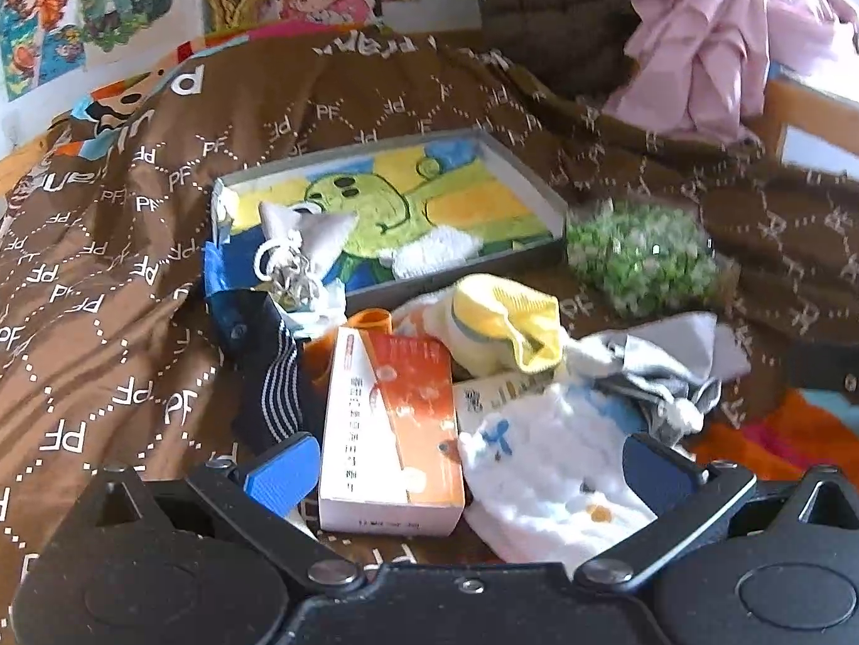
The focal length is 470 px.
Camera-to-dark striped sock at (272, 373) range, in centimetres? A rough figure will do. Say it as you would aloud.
thirty centimetres
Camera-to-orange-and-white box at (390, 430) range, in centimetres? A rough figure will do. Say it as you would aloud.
twenty-six centimetres
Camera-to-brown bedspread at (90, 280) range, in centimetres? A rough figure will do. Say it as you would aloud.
thirty-three centimetres
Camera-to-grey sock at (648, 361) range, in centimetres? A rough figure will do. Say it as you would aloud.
twenty-seven centimetres
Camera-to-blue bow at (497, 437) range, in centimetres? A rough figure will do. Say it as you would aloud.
twenty-six centimetres
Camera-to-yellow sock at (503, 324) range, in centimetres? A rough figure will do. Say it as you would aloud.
twenty-eight centimetres
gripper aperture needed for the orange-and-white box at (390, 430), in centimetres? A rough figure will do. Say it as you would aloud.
seven centimetres
